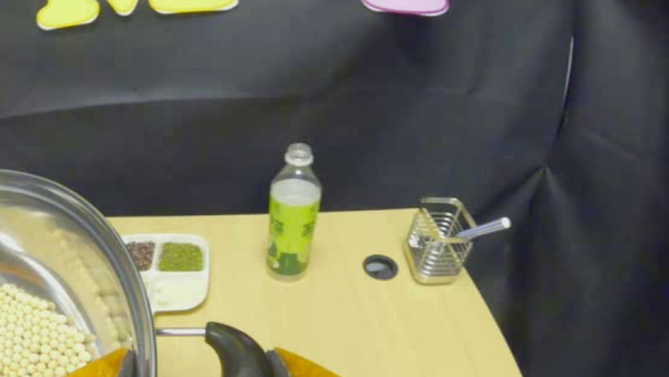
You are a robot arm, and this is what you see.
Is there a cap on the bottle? No, its top is open.
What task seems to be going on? A gripper seems to be holding or moving a clear bowl of pale round beans above a table.
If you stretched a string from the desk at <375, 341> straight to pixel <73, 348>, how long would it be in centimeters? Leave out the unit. 37.6
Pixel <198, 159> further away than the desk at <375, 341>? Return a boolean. True
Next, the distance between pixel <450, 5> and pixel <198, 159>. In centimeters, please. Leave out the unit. 60.2
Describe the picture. A light wooden table against a black backdrop holds a bottle with a green label, a divided white dish, a small black disc and a wire basket, with a clear bowl of pale beans at the left.
